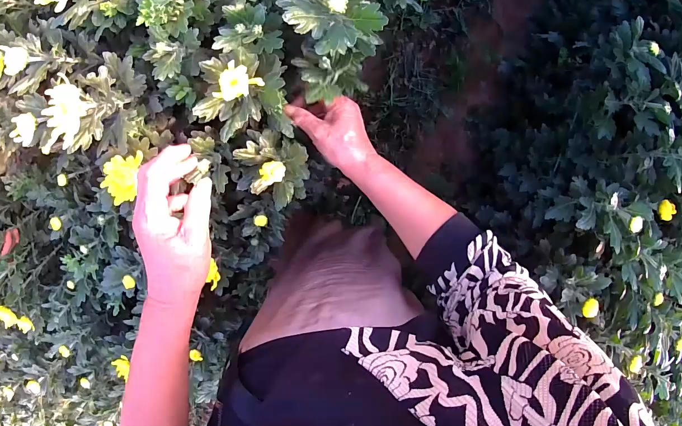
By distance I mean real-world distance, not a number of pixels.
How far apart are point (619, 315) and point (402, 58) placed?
0.967 metres

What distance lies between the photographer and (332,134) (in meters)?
0.416

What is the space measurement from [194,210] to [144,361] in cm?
15.0

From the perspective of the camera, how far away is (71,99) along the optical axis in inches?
10.77

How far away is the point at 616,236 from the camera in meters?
0.307

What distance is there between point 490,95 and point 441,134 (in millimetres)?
216

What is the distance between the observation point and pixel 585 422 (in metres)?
0.126

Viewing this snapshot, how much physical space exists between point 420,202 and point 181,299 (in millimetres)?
274

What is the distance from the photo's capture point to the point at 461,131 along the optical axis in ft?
3.397

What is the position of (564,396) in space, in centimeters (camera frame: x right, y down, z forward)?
(13.6, 9.8, 14.9)

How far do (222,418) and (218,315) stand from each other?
361mm

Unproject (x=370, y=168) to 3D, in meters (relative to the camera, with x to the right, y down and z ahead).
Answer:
(0.036, -0.054, 0.409)

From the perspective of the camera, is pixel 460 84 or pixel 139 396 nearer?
pixel 139 396

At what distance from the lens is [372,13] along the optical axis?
0.306m

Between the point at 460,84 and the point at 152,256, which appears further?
the point at 460,84

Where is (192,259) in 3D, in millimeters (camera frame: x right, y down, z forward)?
(-131, 39, 283)

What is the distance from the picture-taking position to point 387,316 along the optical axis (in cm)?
38.4

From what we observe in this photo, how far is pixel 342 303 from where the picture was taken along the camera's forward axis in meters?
0.415

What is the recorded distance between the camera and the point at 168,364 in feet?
0.875

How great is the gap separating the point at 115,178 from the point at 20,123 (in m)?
0.155
